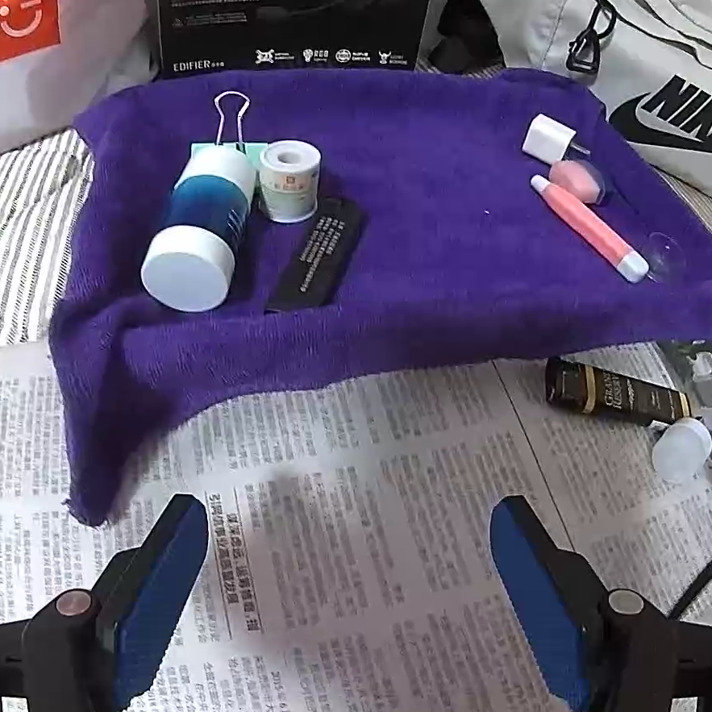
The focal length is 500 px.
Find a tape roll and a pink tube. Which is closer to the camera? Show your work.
Tape roll: pixel (287, 165), depth ≈ 21.2 cm
Pink tube: pixel (565, 206), depth ≈ 25.7 cm
Comparison: 21.2 < 25.7
Closer: tape roll
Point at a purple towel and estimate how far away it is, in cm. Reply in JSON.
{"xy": [462, 271], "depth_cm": 22.7}
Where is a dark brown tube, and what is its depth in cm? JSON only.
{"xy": [579, 387], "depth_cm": 19.1}
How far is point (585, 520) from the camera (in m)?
0.17
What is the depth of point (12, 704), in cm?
10.7
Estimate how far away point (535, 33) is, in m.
0.30
